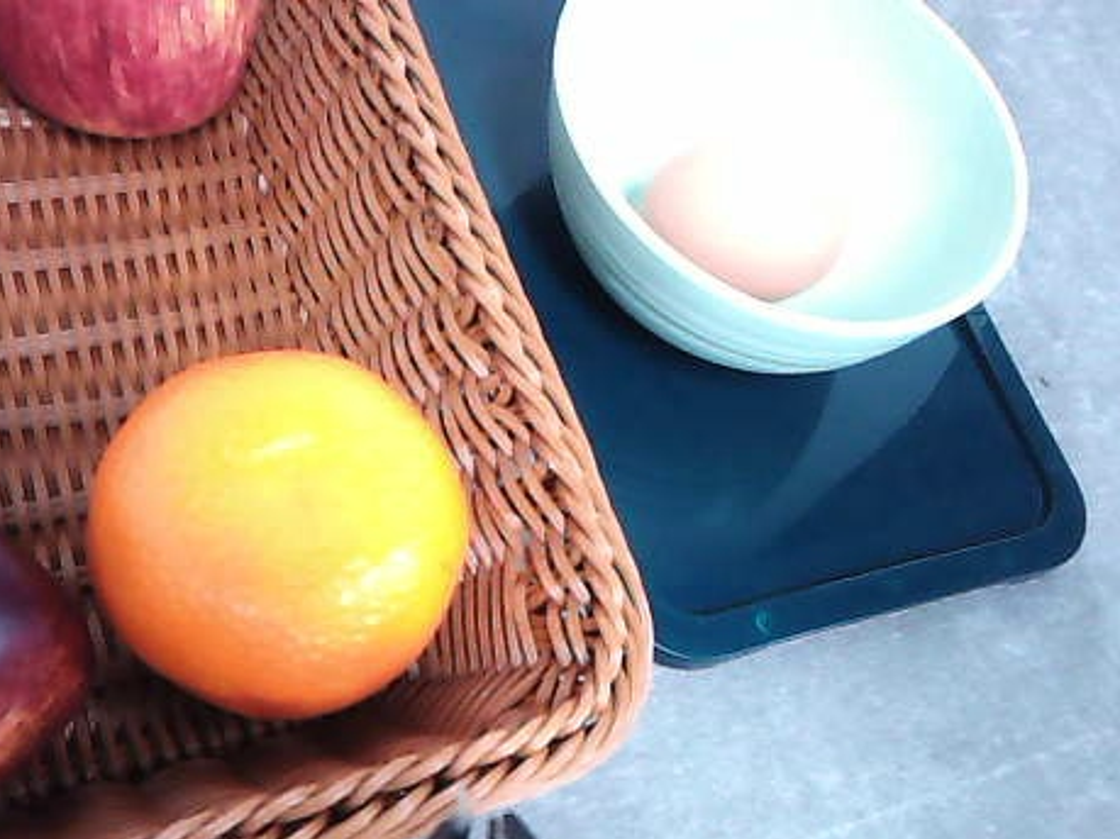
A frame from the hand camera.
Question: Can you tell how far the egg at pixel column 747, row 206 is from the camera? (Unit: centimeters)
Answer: roughly 35.5 cm

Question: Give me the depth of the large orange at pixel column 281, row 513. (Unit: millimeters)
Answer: roughly 207 mm

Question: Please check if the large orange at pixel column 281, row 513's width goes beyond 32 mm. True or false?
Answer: true

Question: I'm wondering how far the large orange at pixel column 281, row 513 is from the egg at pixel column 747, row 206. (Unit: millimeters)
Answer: roughly 219 mm

